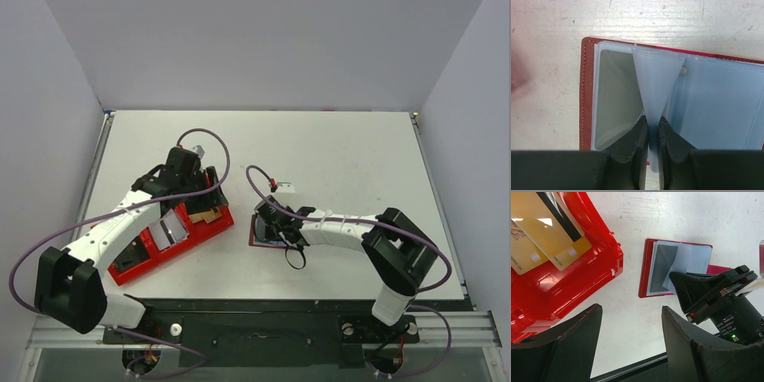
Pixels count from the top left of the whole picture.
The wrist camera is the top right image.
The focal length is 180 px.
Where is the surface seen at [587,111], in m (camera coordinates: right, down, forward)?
(-0.042, 0.014, 0.165)

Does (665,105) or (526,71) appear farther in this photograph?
(526,71)

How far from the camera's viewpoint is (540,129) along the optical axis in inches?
7.18

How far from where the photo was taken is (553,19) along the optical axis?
15.3 centimetres

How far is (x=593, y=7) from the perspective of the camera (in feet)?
0.47

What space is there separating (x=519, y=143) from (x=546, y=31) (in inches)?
4.47

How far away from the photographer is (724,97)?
0.12 metres

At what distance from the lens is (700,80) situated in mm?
126

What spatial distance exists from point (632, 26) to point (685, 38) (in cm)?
4.1

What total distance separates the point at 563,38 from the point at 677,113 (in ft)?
0.36

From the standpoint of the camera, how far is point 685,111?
13.5 cm

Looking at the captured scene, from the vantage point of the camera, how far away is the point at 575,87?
164mm

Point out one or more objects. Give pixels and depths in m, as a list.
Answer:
- card holder (732, 102): 0.123 m

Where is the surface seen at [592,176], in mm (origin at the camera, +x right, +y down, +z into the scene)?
(-8, 14, 33)

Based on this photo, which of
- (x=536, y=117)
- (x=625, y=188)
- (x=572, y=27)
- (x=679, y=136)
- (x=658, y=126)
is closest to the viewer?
(x=625, y=188)

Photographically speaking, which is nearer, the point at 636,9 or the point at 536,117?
the point at 636,9

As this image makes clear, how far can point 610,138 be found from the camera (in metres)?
0.17

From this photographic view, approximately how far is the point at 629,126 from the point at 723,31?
10.5 centimetres
